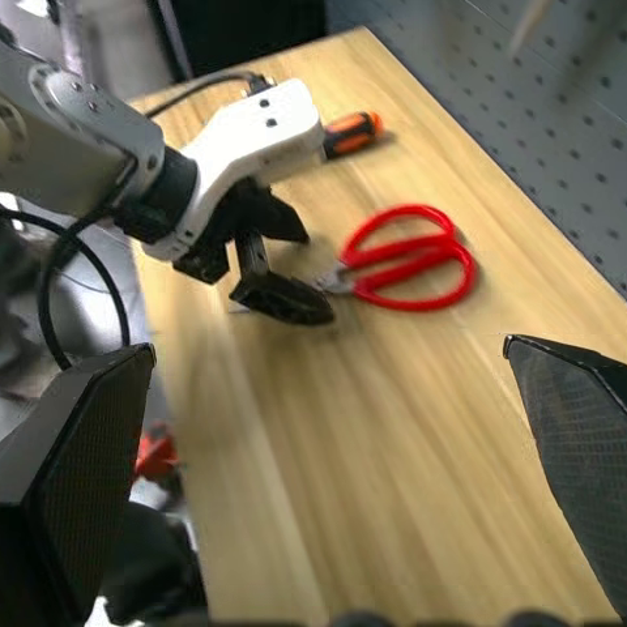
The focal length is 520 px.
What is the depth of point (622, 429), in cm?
7.0
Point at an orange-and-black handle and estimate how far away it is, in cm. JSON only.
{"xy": [353, 131], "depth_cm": 41.6}
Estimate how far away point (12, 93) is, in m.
0.20
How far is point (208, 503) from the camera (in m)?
0.28
